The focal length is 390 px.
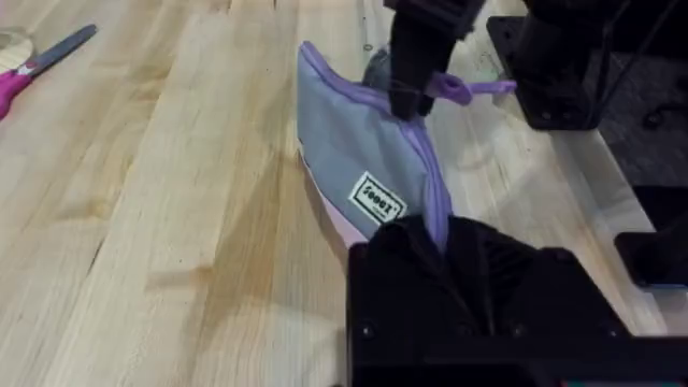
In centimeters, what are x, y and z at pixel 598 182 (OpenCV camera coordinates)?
(23.2, -1.4, 35.4)

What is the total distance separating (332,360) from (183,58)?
374 millimetres

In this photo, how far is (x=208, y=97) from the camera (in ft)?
1.349

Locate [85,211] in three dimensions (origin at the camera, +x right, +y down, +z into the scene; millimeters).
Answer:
(-211, 11, 322)

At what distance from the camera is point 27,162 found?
35.2cm

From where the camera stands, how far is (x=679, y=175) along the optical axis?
1.507 m

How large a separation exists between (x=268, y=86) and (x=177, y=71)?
10.5 centimetres

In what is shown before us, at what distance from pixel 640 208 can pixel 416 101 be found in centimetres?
26.6

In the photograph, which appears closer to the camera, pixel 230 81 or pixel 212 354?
pixel 212 354

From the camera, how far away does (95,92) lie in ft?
1.350

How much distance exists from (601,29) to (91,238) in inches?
19.15

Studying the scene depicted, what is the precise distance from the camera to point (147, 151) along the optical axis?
1.195 feet

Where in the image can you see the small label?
(376, 199)

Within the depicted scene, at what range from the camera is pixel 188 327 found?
26.8 cm

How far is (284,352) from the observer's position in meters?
0.260

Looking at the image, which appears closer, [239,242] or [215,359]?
[215,359]

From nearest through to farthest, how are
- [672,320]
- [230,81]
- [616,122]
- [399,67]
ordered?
[399,67] < [672,320] < [230,81] < [616,122]

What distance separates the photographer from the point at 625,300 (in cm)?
28.6
